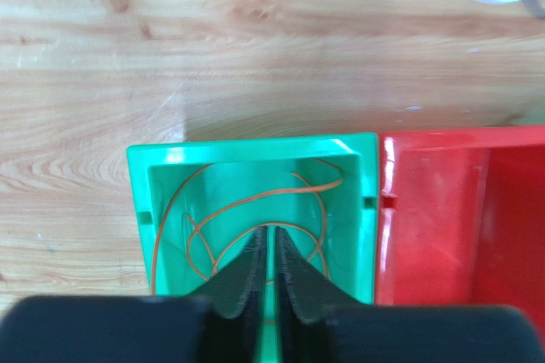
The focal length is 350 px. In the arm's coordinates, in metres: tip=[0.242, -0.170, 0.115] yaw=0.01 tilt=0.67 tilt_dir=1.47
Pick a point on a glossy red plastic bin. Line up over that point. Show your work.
Glossy red plastic bin: pixel (488, 188)
Going straight down, the gripper lands at: (259, 191)
Offset right in the picture ≈ 0.170 m
Offset up in the picture ≈ 0.002 m
Picture right, in the arm's axes = (cos(yaw), sin(yaw)) = (cos(0.01), sin(0.01)) = (1.000, 0.010)
Picture up, in the arm's axes = (-sin(yaw), cos(yaw)) = (-0.010, 1.000)
Move = offset right * picture right + offset up * picture up = 0.170 * (1.000, 0.010) + 0.002 * (-0.010, 1.000) = (0.170, 0.004) m
New position = tip + move = (0.242, -0.170) + (0.170, 0.004) = (0.412, -0.166) m
Length of the move = sqrt(0.170^2 + 0.004^2) = 0.170 m
Already lined up (within 0.02 m)? 0.170 >= 0.02, so no
